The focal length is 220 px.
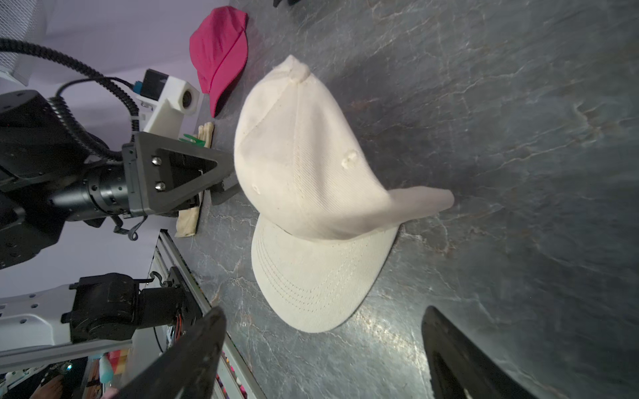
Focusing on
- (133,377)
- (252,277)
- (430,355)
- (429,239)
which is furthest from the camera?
(133,377)

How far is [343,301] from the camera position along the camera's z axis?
0.626 feet

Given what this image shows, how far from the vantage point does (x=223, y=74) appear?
0.46 metres

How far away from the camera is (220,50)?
468mm

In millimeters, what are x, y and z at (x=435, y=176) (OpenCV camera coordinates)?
(82, -12, 160)

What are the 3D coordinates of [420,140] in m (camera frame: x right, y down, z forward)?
(0.077, -0.039, 0.172)

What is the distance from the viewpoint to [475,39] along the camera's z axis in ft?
0.52

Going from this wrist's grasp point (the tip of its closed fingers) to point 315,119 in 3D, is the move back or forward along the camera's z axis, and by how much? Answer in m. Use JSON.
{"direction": "forward", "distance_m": 0.018}

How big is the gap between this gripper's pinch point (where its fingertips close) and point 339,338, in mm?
112

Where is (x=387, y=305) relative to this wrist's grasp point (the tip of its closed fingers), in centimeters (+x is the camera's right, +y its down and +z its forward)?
(4.9, 2.6, 7.0)

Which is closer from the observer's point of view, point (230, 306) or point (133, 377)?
point (230, 306)

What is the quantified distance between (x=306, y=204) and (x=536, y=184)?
126mm

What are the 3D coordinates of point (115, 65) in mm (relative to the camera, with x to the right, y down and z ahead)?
(-500, -293, 544)

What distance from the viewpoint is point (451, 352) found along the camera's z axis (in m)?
0.07

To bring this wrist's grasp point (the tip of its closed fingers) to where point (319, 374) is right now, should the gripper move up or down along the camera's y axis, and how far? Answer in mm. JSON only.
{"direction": "down", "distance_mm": 95}

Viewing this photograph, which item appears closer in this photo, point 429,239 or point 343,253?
point 429,239

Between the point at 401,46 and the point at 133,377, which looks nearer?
the point at 401,46

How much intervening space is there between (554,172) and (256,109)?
6.65 inches

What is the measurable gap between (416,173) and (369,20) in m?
0.17

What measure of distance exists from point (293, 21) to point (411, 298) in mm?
388

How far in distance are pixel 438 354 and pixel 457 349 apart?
1.5 cm

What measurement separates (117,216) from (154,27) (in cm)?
59.4

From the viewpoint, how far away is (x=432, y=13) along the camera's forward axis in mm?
186

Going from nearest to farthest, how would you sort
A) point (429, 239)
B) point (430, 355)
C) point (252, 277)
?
1. point (430, 355)
2. point (429, 239)
3. point (252, 277)

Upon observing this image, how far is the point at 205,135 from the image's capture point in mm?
515

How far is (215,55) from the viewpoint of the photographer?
468 millimetres

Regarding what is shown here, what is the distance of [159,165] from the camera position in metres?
0.19
